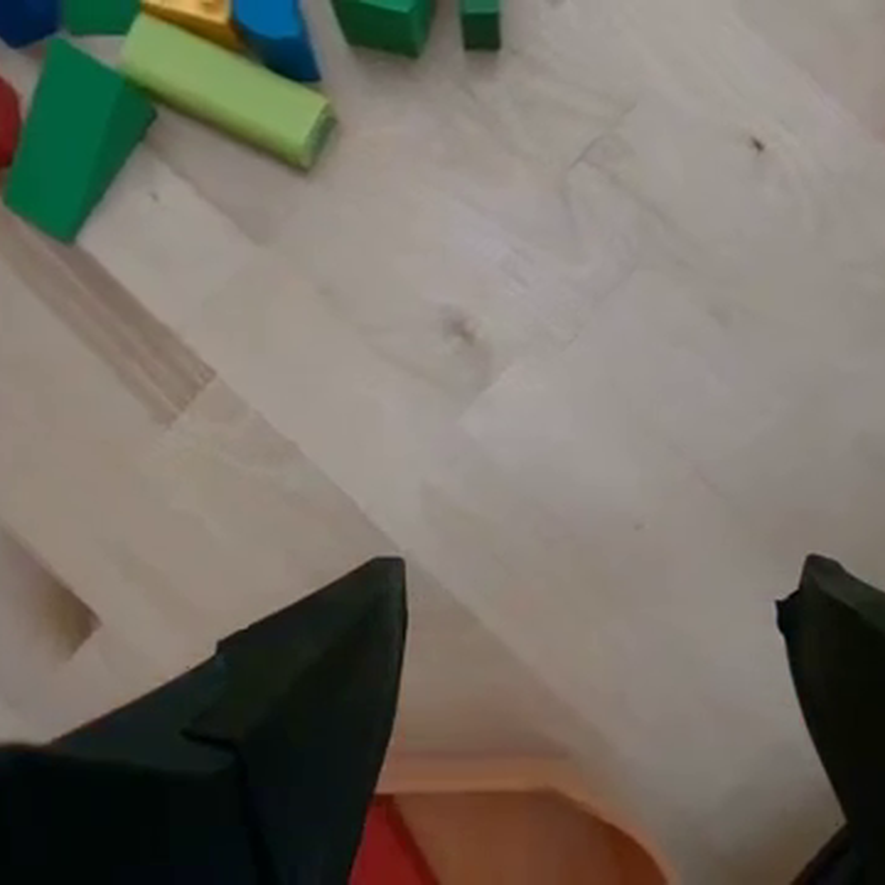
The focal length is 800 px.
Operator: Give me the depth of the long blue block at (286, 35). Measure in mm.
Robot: It's roughly 269 millimeters from the lens.
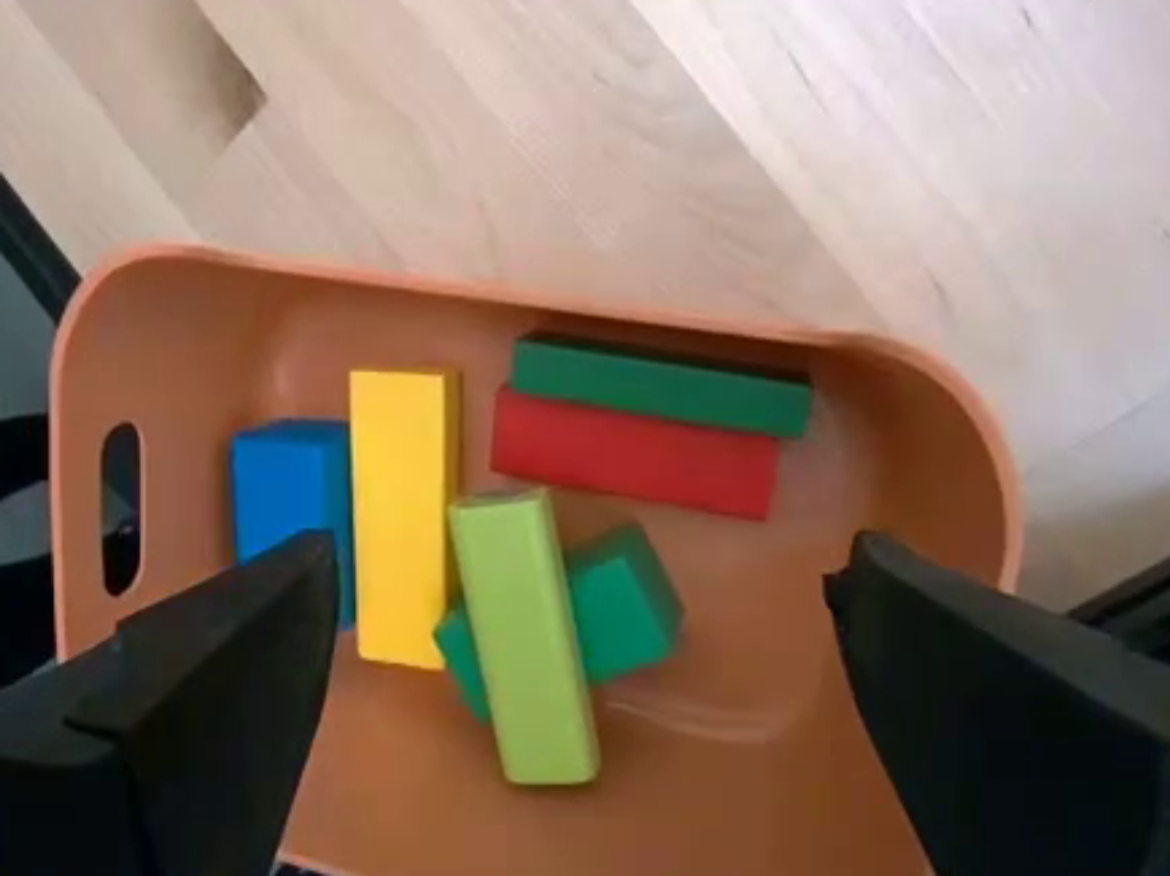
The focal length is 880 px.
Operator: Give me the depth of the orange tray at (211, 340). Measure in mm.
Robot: It's roughly 241 millimeters from the lens.
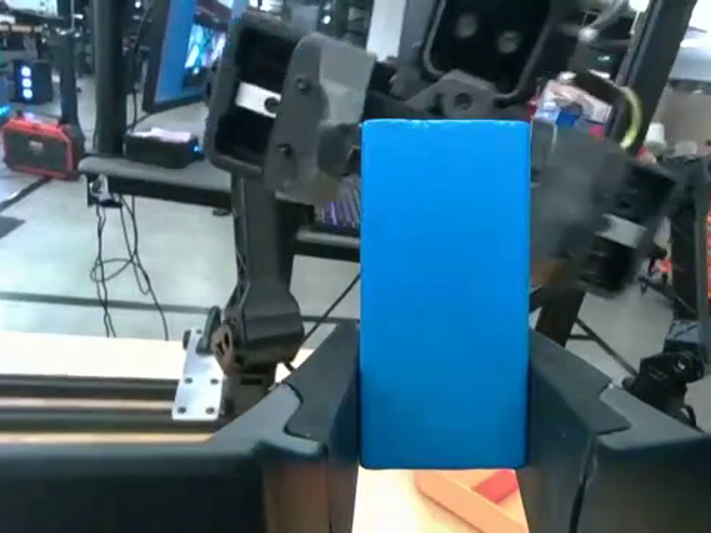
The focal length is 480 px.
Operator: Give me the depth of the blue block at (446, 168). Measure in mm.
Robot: It's roughly 82 millimeters from the lens.
